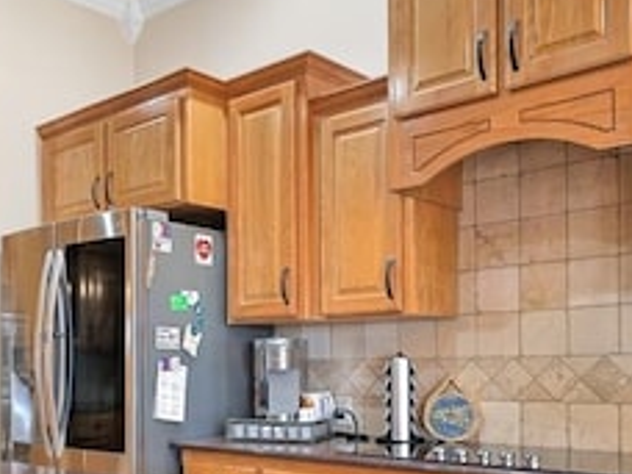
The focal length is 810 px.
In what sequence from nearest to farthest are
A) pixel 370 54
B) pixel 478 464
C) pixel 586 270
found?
1. pixel 478 464
2. pixel 586 270
3. pixel 370 54

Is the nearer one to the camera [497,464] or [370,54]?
[497,464]

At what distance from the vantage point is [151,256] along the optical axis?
2947 millimetres

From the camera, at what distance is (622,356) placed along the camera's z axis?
8.62ft

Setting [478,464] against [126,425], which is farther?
[126,425]

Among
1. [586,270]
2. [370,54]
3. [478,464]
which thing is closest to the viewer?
[478,464]

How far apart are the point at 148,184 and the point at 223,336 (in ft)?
2.23

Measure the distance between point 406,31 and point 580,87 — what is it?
1.92 feet

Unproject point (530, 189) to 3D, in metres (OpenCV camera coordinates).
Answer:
(0.69, -0.13, 2.87)

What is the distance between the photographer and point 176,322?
3016 millimetres

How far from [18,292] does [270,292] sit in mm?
1080

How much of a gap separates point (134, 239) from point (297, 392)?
0.89 metres

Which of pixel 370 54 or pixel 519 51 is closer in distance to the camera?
pixel 519 51

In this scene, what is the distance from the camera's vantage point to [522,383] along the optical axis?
280cm

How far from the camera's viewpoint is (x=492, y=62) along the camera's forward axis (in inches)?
98.7

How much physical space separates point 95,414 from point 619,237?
1.88 metres

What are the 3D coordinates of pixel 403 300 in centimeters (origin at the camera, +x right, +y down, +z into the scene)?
(28, 23, 278)

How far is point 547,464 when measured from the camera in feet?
7.33

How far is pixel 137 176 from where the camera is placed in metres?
3.31

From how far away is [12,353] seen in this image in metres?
3.23

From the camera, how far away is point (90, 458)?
2929 mm

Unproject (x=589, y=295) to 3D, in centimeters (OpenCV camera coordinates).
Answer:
(84, 20, 271)

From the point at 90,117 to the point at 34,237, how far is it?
59 centimetres
